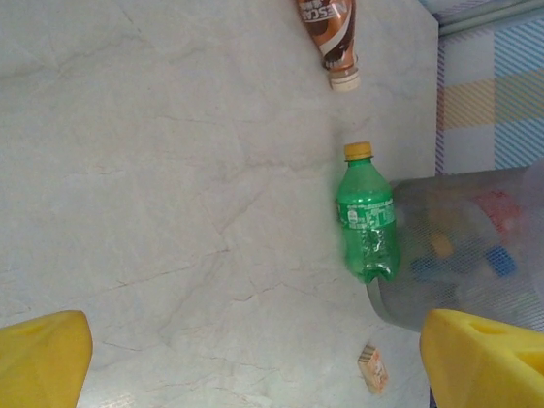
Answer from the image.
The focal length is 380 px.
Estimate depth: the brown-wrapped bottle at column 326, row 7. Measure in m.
0.38 metres
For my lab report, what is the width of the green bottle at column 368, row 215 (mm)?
61 millimetres
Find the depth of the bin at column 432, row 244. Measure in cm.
44 centimetres
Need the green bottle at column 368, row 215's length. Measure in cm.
16 centimetres
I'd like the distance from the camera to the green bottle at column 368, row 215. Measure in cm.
41 centimetres
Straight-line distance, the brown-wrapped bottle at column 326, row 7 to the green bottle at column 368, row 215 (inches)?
9 inches
